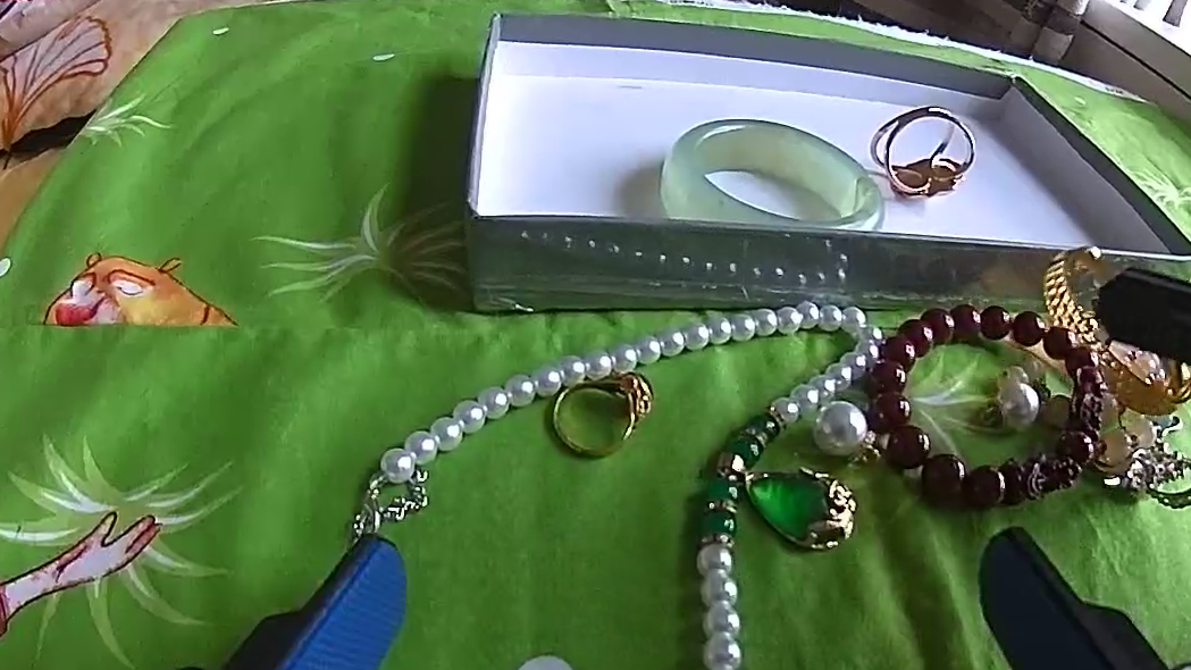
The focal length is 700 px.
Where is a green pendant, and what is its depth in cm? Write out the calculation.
Location: (806, 507)
Edge pixels: (756, 509), (854, 509)
Size in the image = 854 - 756 = 98 px
True size ≈ 2.3 cm
Depth = focal length * true size / size in the image = 700 * 2.3 / 98 = 16.4 cm
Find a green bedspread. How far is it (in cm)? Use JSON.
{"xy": [270, 178], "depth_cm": 21.8}
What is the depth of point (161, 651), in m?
0.104
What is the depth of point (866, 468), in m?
0.174
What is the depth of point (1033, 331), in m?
0.214
